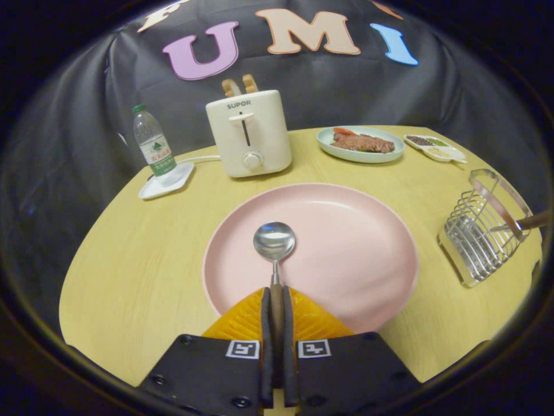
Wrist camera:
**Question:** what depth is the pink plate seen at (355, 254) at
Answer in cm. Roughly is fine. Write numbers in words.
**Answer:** Eighteen centimetres

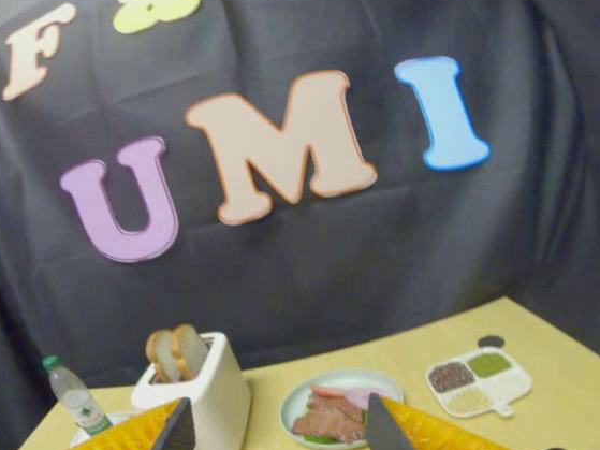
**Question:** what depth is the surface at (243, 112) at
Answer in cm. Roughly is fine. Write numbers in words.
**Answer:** Seventy-one centimetres

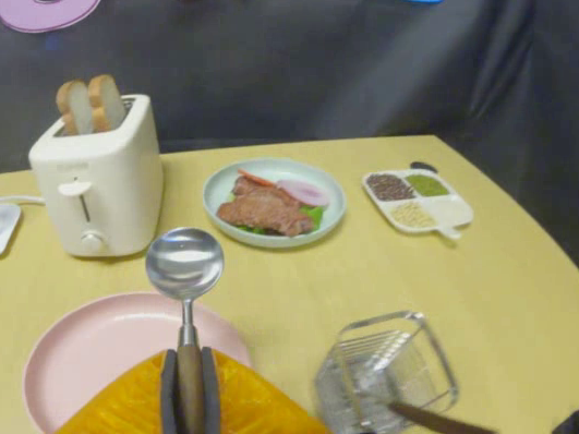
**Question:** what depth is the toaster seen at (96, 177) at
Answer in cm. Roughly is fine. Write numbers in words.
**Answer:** Thirty-three centimetres

